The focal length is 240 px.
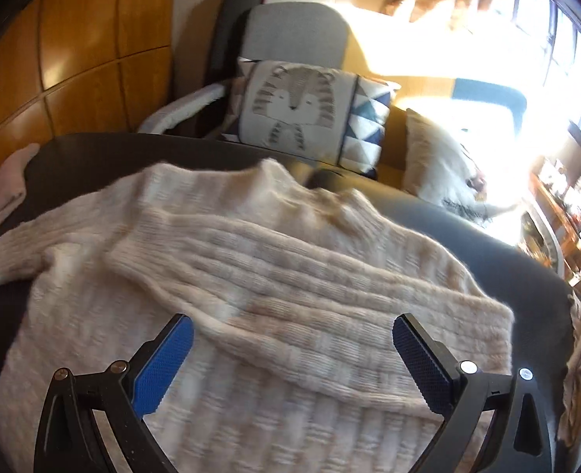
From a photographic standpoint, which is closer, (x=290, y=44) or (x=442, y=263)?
(x=442, y=263)

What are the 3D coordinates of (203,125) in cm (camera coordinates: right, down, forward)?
(-36.3, -46.4, 87.8)

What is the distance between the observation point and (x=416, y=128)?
2.010ft

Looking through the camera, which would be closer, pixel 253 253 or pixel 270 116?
pixel 253 253

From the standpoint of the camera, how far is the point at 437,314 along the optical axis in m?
0.152

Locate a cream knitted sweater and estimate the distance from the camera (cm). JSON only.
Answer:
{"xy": [280, 321], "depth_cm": 13.1}

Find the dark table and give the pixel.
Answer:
[503,259]

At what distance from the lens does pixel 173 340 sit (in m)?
0.082

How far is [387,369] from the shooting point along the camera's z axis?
120mm

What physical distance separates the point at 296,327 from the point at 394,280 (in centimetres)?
8.1

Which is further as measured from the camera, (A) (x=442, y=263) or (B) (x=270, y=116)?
(B) (x=270, y=116)

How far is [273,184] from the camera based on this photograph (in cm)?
24.1

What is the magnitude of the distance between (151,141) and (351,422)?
45.2 centimetres

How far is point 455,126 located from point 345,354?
2.688ft

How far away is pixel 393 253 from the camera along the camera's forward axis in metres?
0.193

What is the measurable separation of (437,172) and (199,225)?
0.663 metres

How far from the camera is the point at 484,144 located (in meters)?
0.576

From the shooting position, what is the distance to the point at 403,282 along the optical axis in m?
0.161

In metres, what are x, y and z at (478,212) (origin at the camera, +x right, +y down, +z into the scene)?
(0.603, -0.086, 0.591)

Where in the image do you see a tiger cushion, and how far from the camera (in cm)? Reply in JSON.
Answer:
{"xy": [296, 106], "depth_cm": 63.8}
